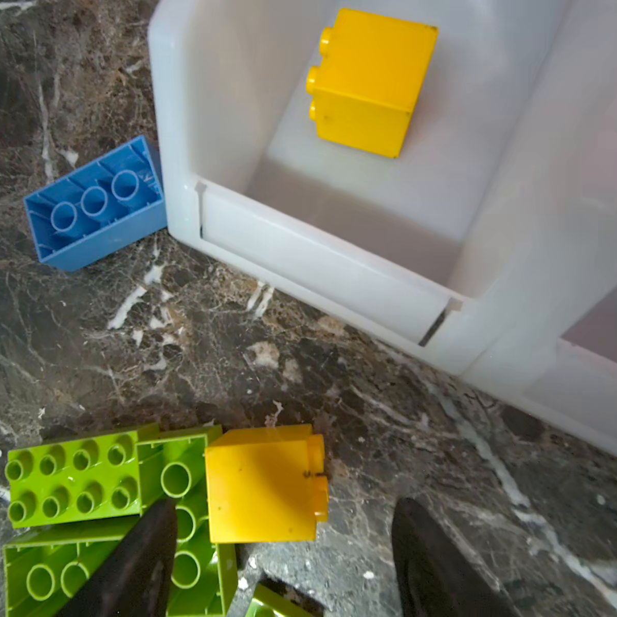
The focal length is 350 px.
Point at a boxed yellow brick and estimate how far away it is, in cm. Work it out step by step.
Position in the image: (371, 80)
Opposite edges: (320, 64), (418, 96)
Apparent span = √((418 - 320)² + (96 - 64)²) = 103 px
Physical span ≈ 3.8 cm
Distance = focal length · physical span / apparent span = 350 · 3.8 / 103 = 12.9 cm
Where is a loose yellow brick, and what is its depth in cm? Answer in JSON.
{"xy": [266, 484], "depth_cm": 12.6}
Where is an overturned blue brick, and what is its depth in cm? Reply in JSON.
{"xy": [96, 209], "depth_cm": 16.3}
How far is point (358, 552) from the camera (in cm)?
14.7
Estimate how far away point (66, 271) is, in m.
0.180
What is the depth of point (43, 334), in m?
0.179
